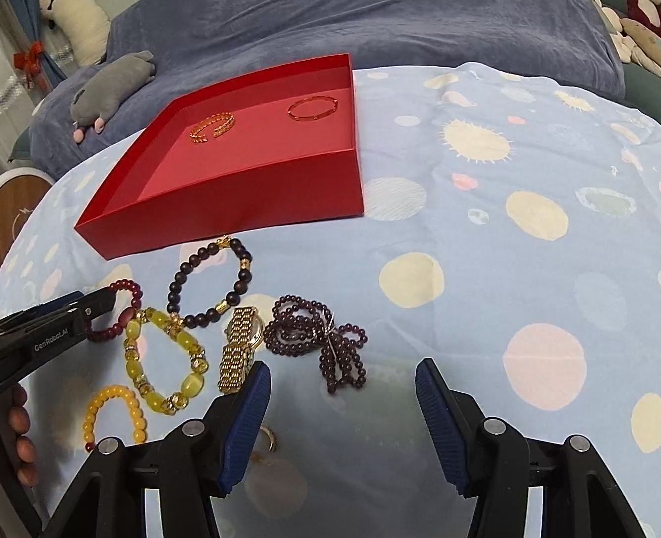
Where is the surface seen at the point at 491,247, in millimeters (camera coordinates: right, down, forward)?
(94, -14, 163)

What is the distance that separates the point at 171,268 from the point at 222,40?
3.994ft

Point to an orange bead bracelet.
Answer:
(112,414)

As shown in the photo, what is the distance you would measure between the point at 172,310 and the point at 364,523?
6.37 inches

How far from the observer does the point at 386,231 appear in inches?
7.23

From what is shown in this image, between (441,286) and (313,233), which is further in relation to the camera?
(313,233)

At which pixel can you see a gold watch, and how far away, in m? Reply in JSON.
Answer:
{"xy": [240, 349], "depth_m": 0.148}

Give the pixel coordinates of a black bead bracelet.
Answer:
(207, 280)

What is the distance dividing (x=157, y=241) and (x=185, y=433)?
0.618 ft

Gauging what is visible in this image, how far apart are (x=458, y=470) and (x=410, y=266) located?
0.381 feet

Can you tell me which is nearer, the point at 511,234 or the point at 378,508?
the point at 378,508

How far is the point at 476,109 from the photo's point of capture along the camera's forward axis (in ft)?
0.86

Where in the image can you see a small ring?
[266, 438]

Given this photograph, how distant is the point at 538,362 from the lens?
0.390 feet

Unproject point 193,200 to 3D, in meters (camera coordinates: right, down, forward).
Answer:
(-0.088, -0.045, 0.182)

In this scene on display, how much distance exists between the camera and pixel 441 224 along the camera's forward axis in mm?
179

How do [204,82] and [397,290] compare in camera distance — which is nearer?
[397,290]

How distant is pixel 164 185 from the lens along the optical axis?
0.28 metres

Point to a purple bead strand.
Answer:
(316, 334)

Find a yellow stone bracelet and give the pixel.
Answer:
[162,354]

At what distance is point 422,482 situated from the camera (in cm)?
10.2

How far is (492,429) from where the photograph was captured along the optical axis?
67 mm

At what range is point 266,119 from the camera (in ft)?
1.04
